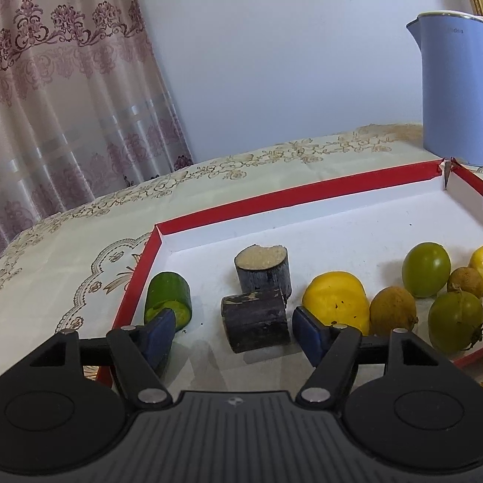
Where is the blue electric kettle located with respect to the camera? Answer as x, y, z in cm, with axes x right, y down, z forward.
(31.3, -16.4, 28.2)
What is the position of the dark cylindrical chunk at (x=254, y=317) expressed in the camera frame? Axes: x right, y down, z forward. Answer in cm.
(1.1, 3.8, 14.5)
